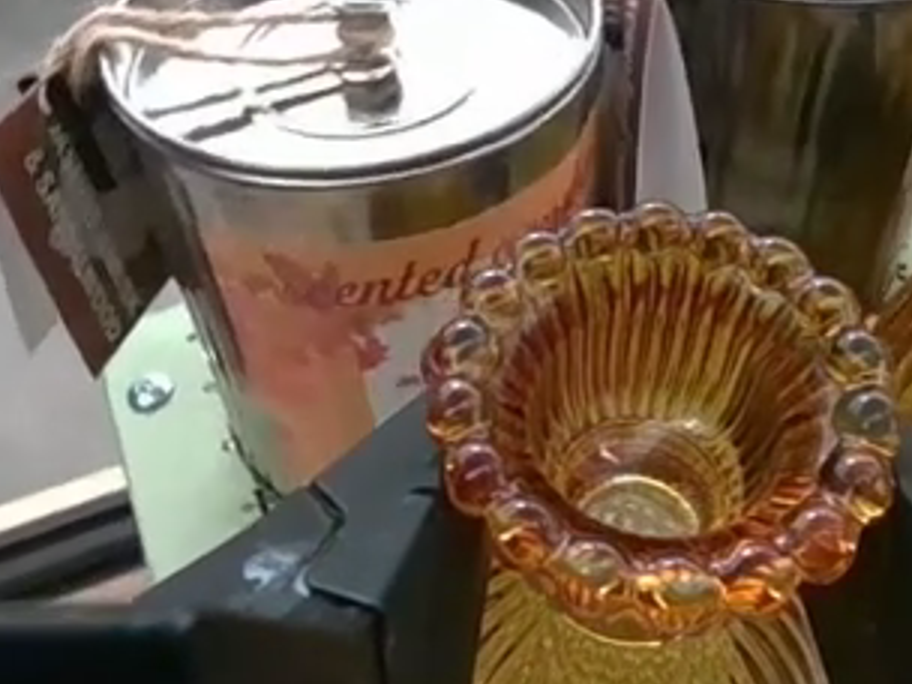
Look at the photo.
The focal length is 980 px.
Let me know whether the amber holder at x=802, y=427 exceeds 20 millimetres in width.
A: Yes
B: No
A
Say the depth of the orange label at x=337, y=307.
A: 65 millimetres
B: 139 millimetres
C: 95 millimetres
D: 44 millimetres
B
